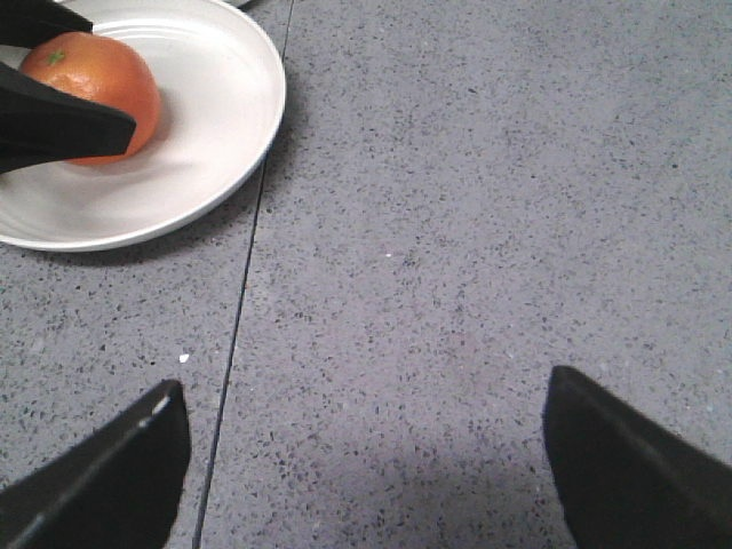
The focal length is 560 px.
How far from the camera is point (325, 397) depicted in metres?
0.246

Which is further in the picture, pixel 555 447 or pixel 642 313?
pixel 642 313

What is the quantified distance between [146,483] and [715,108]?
0.367 meters

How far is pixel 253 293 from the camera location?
274 millimetres

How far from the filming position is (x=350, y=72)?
1.168 feet

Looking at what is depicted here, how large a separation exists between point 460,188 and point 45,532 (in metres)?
0.266

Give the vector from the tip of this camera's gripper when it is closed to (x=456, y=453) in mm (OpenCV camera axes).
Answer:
(36, 48, 116)

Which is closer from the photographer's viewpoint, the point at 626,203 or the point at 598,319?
the point at 598,319

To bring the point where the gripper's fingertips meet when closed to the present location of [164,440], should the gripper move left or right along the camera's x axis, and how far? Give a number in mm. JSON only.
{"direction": "left", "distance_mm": 37}

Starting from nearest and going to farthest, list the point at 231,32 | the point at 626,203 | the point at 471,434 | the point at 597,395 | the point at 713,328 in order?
1. the point at 597,395
2. the point at 471,434
3. the point at 713,328
4. the point at 626,203
5. the point at 231,32

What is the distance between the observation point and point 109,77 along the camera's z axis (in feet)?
0.925

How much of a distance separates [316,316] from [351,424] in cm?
5.4

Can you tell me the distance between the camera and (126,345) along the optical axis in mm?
261

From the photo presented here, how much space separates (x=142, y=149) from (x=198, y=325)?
0.121m

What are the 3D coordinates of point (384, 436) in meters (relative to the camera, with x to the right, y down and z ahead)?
(0.006, 0.074, 0.238)

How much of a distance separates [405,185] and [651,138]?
0.146 meters

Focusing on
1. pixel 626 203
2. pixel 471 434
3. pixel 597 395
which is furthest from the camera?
pixel 626 203

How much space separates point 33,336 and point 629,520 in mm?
265

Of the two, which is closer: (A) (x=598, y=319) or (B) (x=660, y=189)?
(A) (x=598, y=319)

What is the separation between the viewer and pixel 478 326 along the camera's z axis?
0.264 meters

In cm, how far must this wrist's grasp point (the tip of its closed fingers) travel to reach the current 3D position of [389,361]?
13.8

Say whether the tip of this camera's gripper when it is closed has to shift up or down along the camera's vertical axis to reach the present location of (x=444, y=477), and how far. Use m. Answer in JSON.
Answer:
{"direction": "down", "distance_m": 0.056}

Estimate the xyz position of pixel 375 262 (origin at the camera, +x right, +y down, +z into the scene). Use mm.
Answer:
(3, 0, 283)

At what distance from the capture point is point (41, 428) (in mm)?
241

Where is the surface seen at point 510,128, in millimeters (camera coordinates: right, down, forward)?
(83, -78, 329)

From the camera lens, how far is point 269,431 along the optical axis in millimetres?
239

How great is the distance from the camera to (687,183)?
12.08 inches
